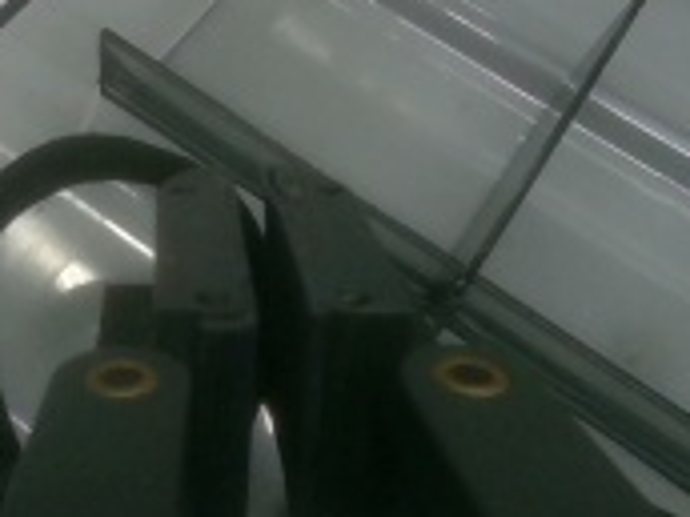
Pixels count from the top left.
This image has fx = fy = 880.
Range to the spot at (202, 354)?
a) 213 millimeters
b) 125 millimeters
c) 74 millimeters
c

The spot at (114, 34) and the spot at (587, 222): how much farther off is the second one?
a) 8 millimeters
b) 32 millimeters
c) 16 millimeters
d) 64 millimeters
b

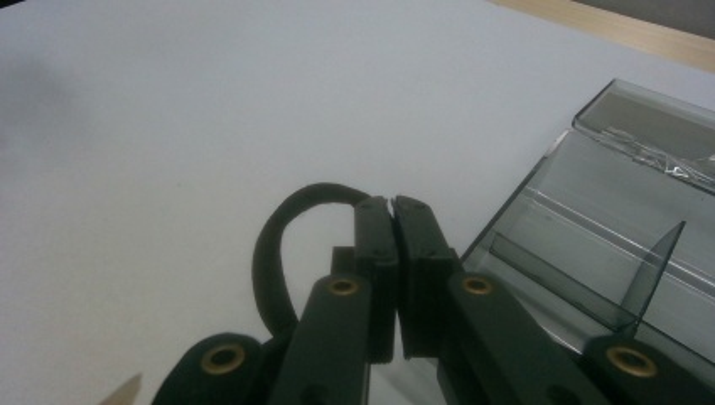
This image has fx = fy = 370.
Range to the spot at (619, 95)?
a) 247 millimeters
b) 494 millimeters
a

